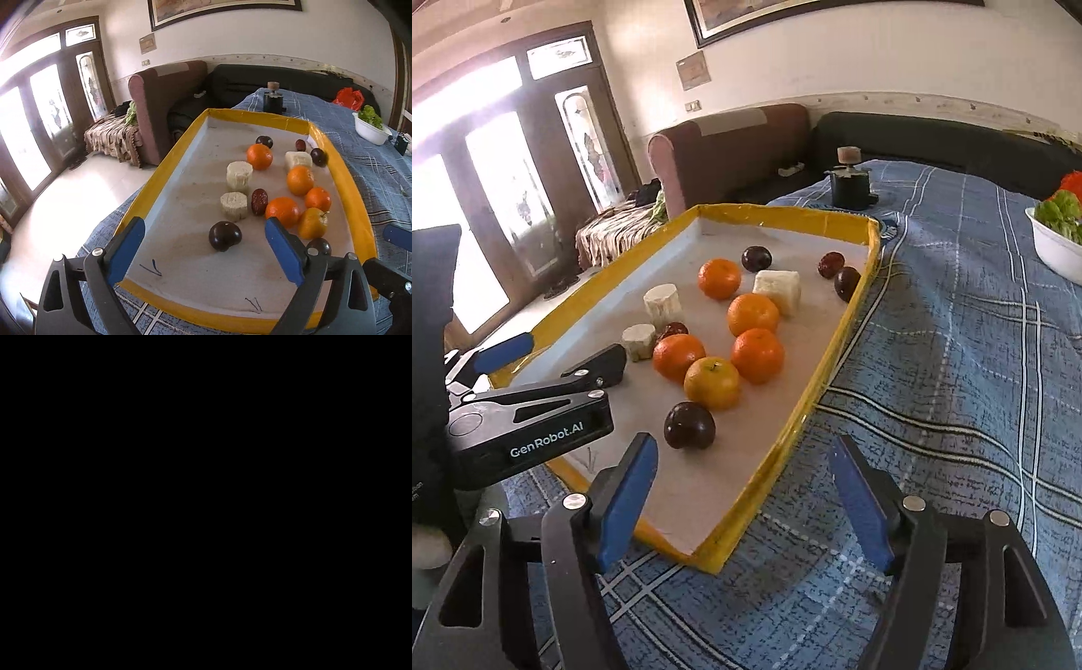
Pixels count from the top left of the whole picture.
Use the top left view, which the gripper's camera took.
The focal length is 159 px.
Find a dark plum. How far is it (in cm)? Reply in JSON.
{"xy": [225, 236], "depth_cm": 12.4}
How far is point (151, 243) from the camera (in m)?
0.141
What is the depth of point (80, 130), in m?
2.049
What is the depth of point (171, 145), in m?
1.468
